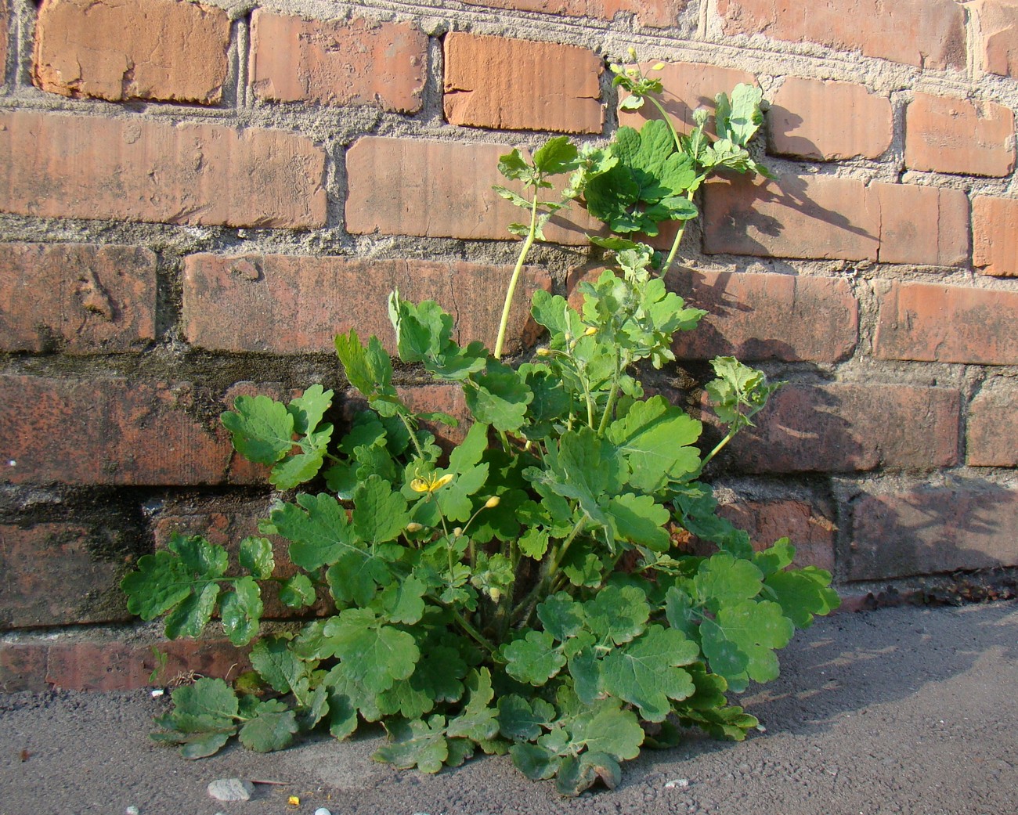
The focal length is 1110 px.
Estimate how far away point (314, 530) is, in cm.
65.5
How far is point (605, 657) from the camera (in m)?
0.65
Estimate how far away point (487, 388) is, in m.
0.69
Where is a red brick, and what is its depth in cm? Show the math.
Pixel: (342, 301)
Edges: (183, 303), (550, 285)
Size in pixels = √((550 - 183)² + (303 - 285)²) = 367 px
Physical size ≈ 25.3 cm
Distance from the camera = focal length · physical size / size in pixels = 1110 · 25.3 / 367 = 76.5 cm
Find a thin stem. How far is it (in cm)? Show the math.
Pixel: (516, 275)
Edges: (496, 358), (536, 189)
Size in pixels = √((536 - 496)² + (358 - 189)²) = 174 px
Physical size ≈ 12.0 cm
Distance from the camera = focal length · physical size / size in pixels = 1110 · 12.0 / 174 = 76.6 cm
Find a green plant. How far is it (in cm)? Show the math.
Pixel: (505, 522)
Edges: (200, 756), (754, 95)
Size in pixels = √((754 - 200)² + (756 - 95)²) = 862 px
Physical size ≈ 52.7 cm
Distance from the camera = focal length · physical size / size in pixels = 1110 · 52.7 / 862 = 67.9 cm
